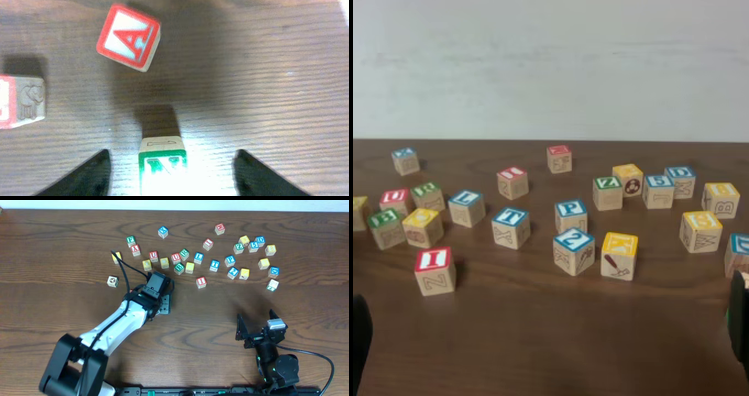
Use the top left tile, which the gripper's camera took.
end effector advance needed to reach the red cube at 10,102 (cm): 2.4
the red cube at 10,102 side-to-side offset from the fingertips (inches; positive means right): -3.6
